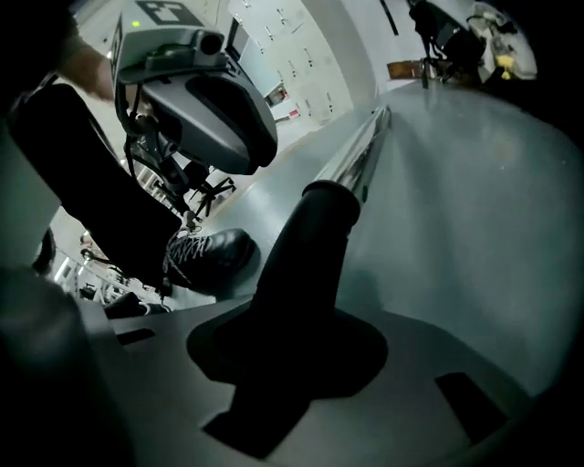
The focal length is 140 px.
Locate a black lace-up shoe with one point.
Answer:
[205, 255]

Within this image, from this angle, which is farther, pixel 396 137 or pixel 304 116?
pixel 304 116

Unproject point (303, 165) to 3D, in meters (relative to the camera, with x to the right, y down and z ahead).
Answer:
(0.040, -0.164, 0.345)

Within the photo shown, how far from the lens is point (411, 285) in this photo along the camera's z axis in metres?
0.105

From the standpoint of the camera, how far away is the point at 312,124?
1.373 metres

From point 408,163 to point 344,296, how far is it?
241 millimetres

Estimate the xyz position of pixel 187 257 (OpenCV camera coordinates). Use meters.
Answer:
(-0.192, 0.057, 0.227)

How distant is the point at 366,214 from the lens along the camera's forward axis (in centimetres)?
17.9

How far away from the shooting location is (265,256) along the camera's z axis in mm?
234

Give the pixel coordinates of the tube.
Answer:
(360,154)

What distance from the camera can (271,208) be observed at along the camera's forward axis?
30.6 cm

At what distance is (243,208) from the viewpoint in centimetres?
38.6

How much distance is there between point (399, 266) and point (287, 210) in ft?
0.677

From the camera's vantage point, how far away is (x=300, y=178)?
31.6cm

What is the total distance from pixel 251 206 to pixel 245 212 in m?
0.023

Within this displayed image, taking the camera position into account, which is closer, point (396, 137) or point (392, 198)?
point (392, 198)

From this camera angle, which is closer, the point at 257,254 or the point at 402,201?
the point at 402,201

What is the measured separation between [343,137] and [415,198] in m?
0.286

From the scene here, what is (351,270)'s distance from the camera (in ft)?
0.492
